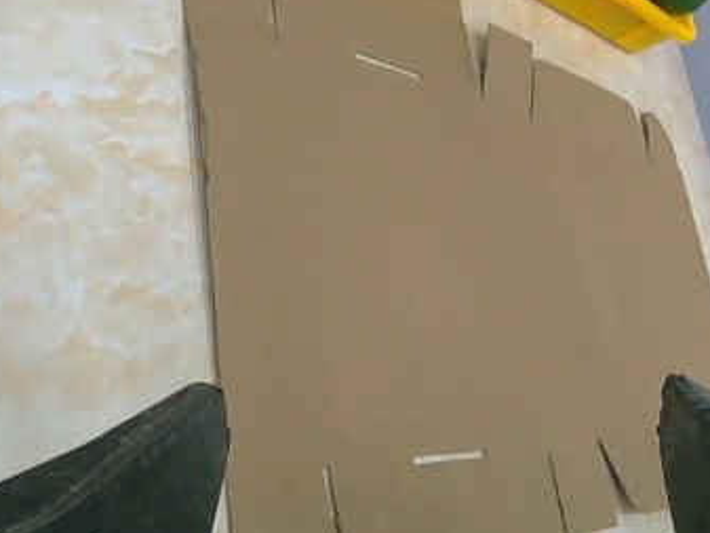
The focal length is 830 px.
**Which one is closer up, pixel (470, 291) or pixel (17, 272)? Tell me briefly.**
Pixel (17, 272), I think.

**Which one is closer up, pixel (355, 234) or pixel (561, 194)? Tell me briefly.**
Pixel (355, 234), I think.

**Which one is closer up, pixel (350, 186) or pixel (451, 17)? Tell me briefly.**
Pixel (350, 186), I think.

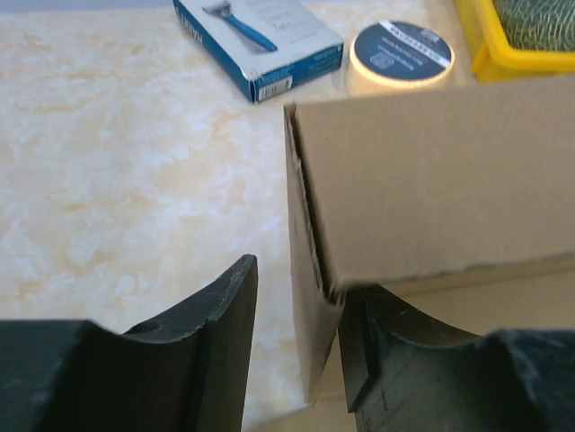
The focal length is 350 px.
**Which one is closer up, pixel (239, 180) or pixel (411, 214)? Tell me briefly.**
Pixel (411, 214), I think.

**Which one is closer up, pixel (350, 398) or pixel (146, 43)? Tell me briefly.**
Pixel (350, 398), I think.

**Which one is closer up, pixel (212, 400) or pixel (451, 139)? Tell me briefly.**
Pixel (212, 400), I think.

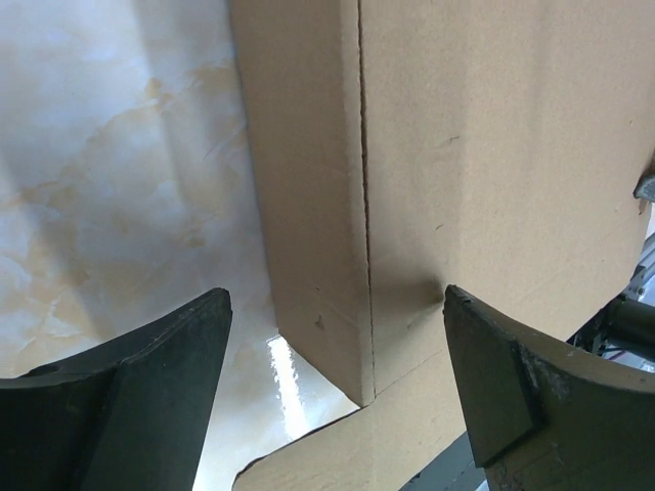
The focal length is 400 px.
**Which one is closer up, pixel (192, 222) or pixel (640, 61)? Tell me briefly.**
Pixel (192, 222), I think.

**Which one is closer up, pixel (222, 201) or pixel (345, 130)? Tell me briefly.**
Pixel (345, 130), I think.

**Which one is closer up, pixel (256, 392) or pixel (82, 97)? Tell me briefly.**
Pixel (82, 97), I think.

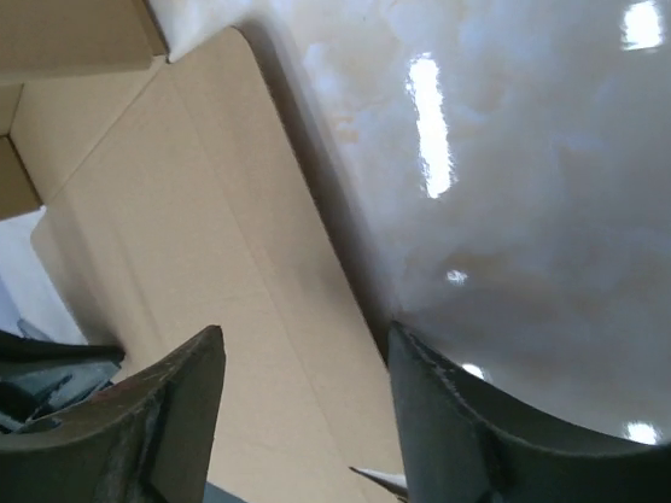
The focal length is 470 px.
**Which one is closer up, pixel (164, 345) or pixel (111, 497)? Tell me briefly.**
Pixel (111, 497), I think.

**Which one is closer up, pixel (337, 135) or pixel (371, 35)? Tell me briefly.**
Pixel (371, 35), I think.

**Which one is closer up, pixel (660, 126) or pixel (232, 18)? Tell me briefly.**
Pixel (660, 126), I think.

